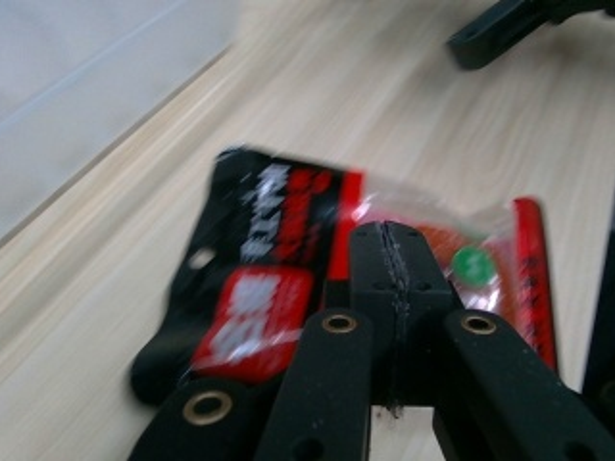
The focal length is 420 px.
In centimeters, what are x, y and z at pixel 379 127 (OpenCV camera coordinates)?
(3.9, -5.5, 22.0)

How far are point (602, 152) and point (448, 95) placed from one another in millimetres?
97

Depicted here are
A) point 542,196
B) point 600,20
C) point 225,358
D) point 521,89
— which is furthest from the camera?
point 600,20

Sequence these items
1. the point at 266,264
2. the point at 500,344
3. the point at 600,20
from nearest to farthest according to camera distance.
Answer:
the point at 500,344
the point at 266,264
the point at 600,20

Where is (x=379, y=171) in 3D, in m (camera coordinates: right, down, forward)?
(0.036, -0.029, 0.206)

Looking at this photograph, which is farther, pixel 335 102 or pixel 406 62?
pixel 406 62

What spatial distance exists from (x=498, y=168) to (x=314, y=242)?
11.7 centimetres

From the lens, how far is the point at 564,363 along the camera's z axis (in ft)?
0.545

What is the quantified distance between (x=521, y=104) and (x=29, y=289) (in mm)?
264

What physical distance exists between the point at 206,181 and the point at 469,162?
0.440 feet

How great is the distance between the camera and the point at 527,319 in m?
0.159

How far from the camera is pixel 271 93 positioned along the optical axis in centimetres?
22.4

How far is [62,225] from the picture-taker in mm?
176

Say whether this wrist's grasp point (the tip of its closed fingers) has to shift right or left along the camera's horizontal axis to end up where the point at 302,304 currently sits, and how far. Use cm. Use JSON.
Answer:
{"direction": "left", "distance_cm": 2.2}

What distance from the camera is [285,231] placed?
173 mm

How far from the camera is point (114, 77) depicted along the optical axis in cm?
16.7

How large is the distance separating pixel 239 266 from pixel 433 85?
161 mm

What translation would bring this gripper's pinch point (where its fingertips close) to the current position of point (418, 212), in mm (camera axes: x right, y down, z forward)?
(32, -16, 82)

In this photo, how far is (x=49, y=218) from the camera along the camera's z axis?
0.177 m

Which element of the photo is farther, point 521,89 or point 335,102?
point 521,89

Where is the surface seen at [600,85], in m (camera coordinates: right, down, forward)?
(0.196, -0.097, 0.260)

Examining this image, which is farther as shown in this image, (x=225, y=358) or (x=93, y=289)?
(x=93, y=289)

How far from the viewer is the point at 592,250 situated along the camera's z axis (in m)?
0.196

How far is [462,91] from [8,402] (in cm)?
25.4

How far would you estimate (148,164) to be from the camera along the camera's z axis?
194 mm

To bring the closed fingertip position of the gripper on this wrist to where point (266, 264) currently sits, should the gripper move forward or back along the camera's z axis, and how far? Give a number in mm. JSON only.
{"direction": "forward", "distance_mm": 53}

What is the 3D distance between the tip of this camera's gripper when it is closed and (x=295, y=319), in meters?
0.050
